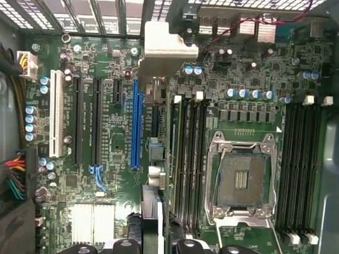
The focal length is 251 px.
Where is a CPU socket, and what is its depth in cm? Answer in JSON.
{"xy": [241, 181], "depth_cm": 27.0}
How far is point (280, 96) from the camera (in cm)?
26.5
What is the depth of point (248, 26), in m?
0.23
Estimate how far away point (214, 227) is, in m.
0.27
